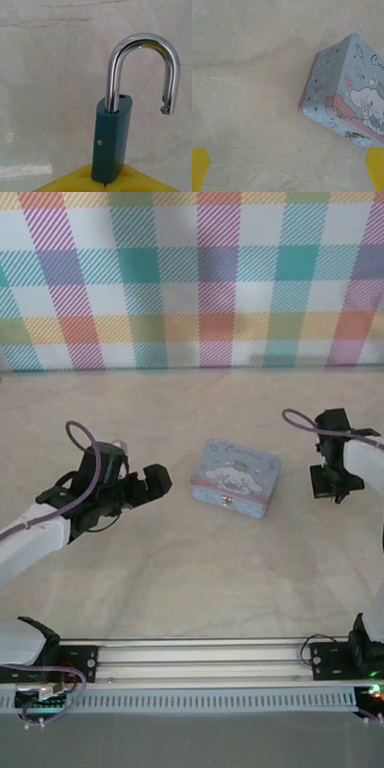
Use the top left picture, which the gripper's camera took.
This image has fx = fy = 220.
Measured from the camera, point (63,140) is 0.115 m away.
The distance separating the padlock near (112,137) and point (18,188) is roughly 0.079 m.
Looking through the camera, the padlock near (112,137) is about 0.067 m away.
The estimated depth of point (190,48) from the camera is 0.113 m.
